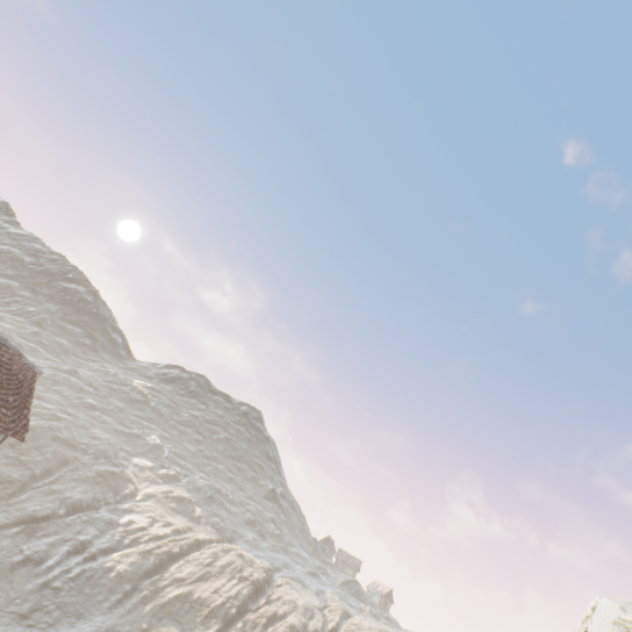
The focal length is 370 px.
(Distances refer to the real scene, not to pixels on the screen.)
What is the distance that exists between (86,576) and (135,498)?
1805cm

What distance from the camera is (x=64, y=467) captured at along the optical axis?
146 feet

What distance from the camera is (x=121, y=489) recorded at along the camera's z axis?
47689mm

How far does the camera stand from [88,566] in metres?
32.2

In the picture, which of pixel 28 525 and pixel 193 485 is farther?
pixel 193 485

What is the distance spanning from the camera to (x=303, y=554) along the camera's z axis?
73.1 metres

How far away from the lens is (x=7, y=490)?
116ft

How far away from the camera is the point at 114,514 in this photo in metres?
41.4

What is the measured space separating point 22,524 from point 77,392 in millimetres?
39868

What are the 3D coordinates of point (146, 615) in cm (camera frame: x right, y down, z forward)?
(-1476, 2632, 3120)

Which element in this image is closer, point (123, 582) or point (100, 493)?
point (123, 582)

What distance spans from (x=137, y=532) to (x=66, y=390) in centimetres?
3638

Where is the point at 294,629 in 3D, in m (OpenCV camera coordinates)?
(-2.17, 31.86, 36.17)

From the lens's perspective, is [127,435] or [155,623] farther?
[127,435]

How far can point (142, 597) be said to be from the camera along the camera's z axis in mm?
32493

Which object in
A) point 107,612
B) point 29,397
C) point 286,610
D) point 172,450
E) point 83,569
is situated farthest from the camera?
point 172,450

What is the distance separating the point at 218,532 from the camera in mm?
52756

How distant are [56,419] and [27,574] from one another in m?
28.1

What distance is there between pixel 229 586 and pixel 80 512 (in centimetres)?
1804

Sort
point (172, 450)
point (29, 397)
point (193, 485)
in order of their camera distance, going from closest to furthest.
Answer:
point (29, 397)
point (193, 485)
point (172, 450)

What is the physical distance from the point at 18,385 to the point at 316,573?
63.6 metres

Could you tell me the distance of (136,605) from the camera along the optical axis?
3146 centimetres

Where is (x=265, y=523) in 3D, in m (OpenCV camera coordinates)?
(-10.07, 41.81, 72.25)
